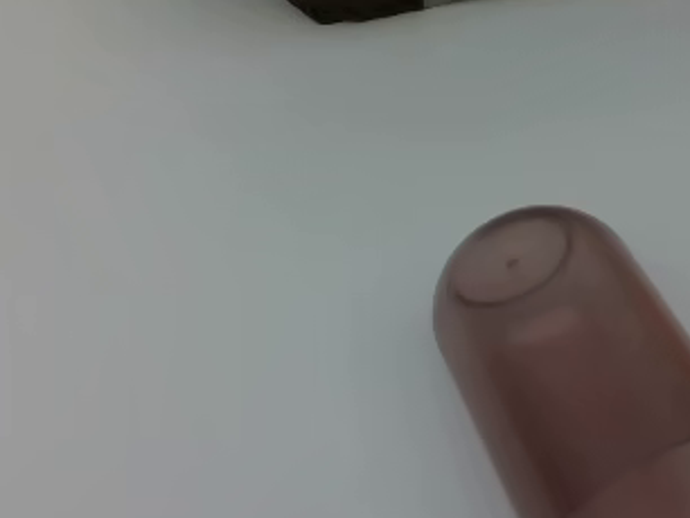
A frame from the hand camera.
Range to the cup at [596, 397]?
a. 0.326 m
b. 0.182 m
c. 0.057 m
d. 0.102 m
a
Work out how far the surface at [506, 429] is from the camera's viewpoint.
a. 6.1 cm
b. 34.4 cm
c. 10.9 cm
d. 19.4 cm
b
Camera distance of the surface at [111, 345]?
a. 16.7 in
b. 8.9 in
a
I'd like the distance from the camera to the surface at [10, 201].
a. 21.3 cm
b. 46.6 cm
b
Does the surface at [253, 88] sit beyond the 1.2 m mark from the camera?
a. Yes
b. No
b
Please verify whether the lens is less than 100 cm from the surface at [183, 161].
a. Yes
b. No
a
